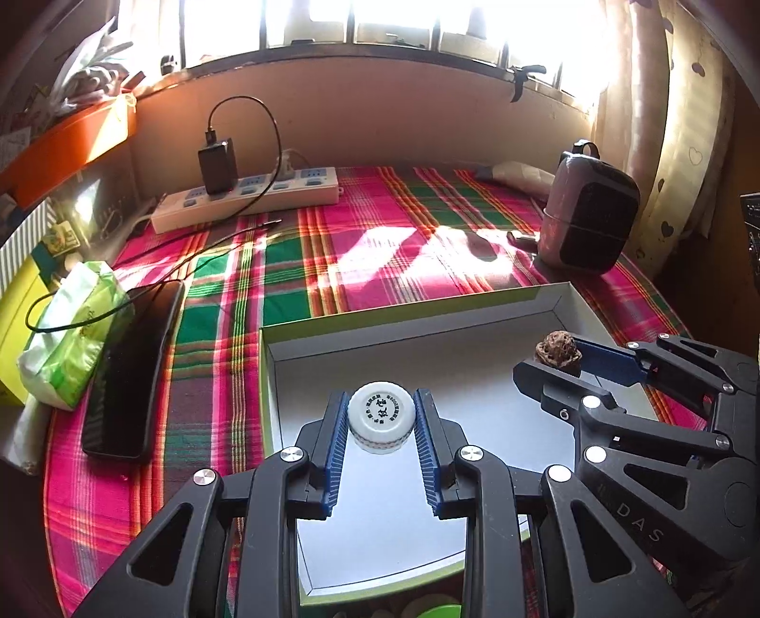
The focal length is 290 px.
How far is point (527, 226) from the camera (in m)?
0.347
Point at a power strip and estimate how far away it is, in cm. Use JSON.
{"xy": [312, 187], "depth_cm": 31.7}
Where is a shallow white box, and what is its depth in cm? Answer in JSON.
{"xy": [381, 541], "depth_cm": 11.9}
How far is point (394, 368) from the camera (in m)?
0.188
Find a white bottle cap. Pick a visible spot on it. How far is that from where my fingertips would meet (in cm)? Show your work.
Where the fingertips would meet: at (379, 399), depth ≈ 13.1 cm
White bottle cap: at (381, 410), depth ≈ 10.9 cm
Ahead = object depth - fingertip depth = 10.9 - 13.1 = -2.2 cm
Right of the fingertips ≈ 0.1 cm
Down from the fingertips ≈ -0.1 cm
Total distance = sqrt(ahead^2 + right^2 + down^2) = sqrt((-2.2)^2 + 0.1^2 + (-0.1)^2) = 2.2 cm
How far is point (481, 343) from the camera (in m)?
0.206
